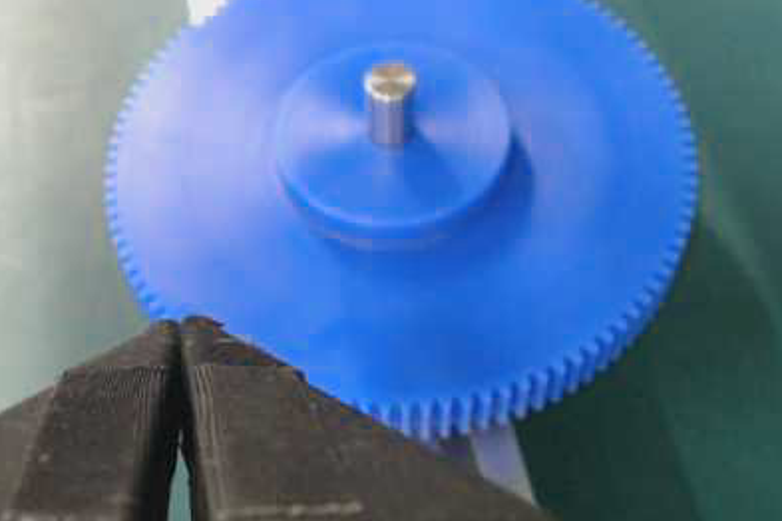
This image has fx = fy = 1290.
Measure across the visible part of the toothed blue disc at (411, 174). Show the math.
True size ≈ 14.3 cm
Endpoints: (158, 60), (666, 290)
Size in pixels = √((666 − 158)² + (290 − 60)²) = 558 px
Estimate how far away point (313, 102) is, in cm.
31.7
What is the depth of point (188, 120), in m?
0.33
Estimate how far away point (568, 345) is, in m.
0.28
